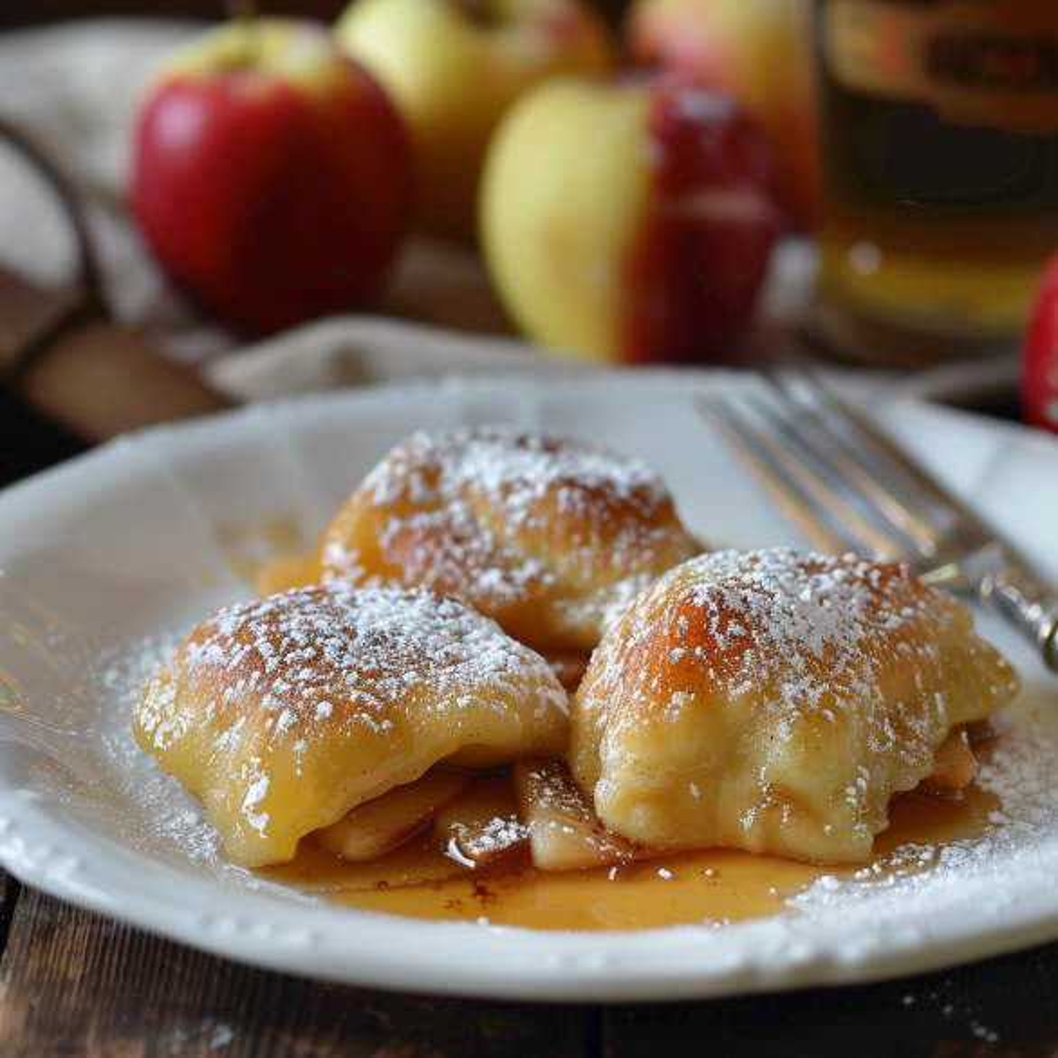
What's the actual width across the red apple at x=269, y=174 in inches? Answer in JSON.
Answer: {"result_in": 2.9}
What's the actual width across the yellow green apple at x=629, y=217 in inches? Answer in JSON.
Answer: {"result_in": 3.1}
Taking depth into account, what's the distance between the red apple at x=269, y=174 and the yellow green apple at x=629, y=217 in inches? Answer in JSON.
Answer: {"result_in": 3.7}
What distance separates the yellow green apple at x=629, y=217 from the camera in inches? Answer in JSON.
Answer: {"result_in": 20.0}
